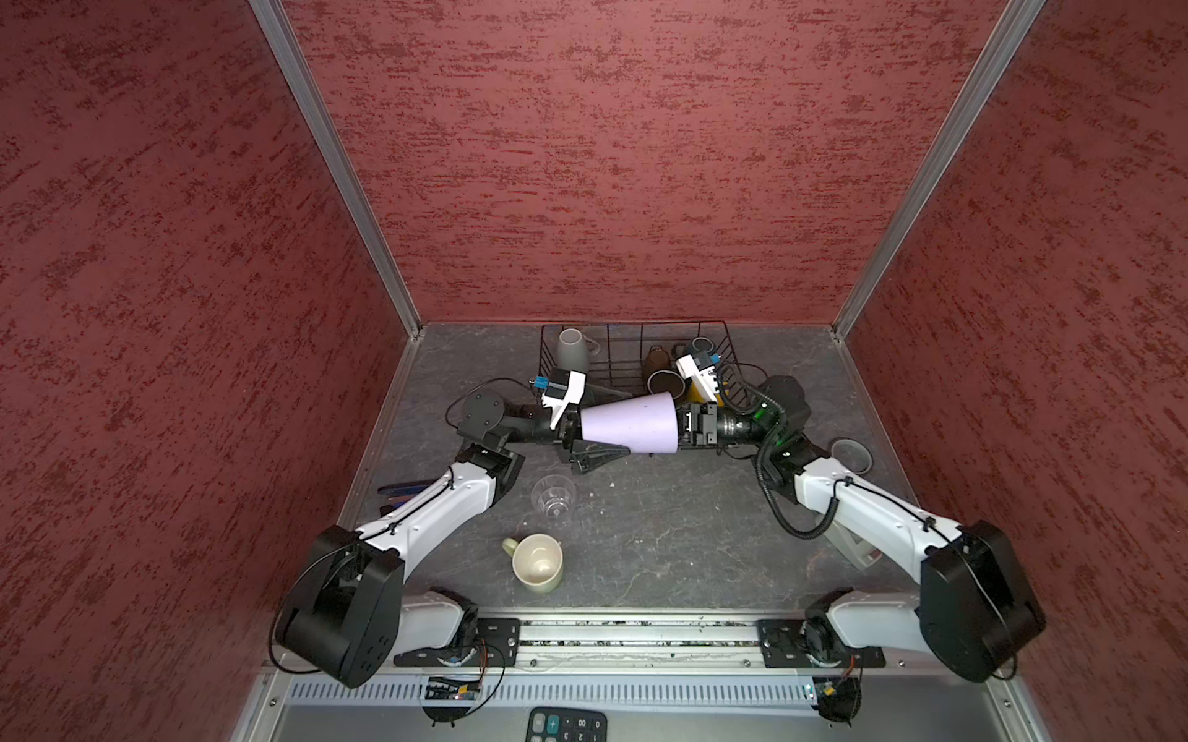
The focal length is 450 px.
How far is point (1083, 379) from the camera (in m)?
0.640
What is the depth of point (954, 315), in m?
0.884
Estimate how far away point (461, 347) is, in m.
1.193
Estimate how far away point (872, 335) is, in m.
1.155
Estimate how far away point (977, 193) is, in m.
0.832
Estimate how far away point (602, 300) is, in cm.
121.8
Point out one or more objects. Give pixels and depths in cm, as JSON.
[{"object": "olive green glass cup", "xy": [657, 357], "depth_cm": 104.0}, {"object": "clear glass cup", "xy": [555, 492], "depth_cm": 88.0}, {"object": "aluminium rail frame", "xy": [688, 659], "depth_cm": 74.1}]
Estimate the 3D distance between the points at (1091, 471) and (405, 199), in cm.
128.4
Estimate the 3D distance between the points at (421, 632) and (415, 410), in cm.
59.0
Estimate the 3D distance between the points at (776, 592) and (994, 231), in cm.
75.3
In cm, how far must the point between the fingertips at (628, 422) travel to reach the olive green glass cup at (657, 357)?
41.7
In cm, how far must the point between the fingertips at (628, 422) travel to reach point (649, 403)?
4.4
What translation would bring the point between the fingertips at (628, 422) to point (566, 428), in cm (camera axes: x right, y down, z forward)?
-8.8, 0.7, -2.1
